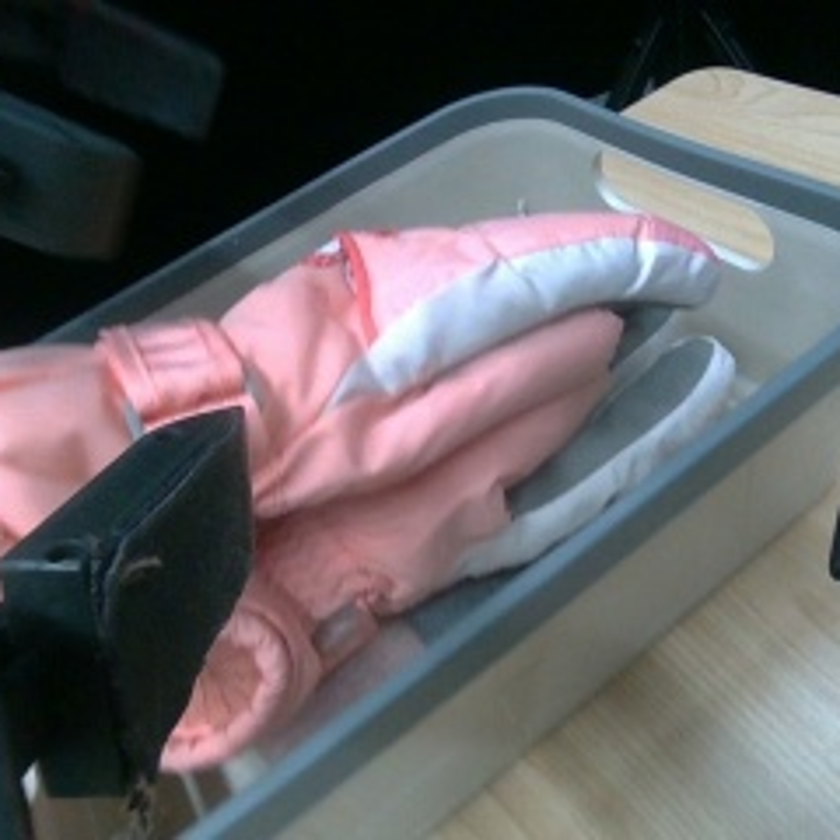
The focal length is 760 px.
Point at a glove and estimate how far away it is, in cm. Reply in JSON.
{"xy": [330, 351], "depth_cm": 16.6}
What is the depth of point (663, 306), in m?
0.210
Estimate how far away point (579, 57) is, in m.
1.293
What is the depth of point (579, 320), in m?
0.192
